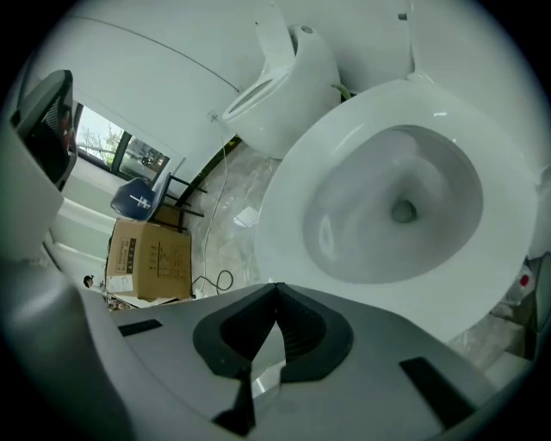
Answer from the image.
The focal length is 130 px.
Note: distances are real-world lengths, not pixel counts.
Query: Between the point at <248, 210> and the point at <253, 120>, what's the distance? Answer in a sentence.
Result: The estimated distance from the point at <253, 120> to the point at <248, 210> is 20.2 inches.
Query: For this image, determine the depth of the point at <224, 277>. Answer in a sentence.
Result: The image puts the point at <224, 277> at a depth of 29.9 inches.
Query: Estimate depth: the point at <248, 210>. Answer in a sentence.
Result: In this image, the depth of the point at <248, 210> is roughly 32.5 inches.
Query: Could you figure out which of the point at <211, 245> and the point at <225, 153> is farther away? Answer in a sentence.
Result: Of the point at <211, 245> and the point at <225, 153>, the one farther from the camera is the point at <225, 153>.
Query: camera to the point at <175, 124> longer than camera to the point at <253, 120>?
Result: Yes
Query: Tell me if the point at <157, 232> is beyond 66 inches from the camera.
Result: No
